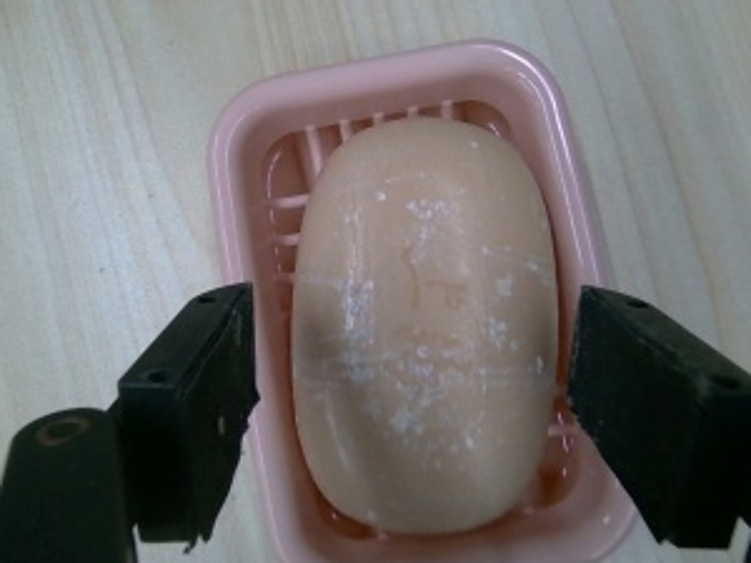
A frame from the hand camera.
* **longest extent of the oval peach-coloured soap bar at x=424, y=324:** 89 mm.
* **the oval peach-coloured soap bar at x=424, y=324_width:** 55 mm.
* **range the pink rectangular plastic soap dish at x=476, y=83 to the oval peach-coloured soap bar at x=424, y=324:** 60 mm.
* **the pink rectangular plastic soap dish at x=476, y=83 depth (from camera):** 129 mm.
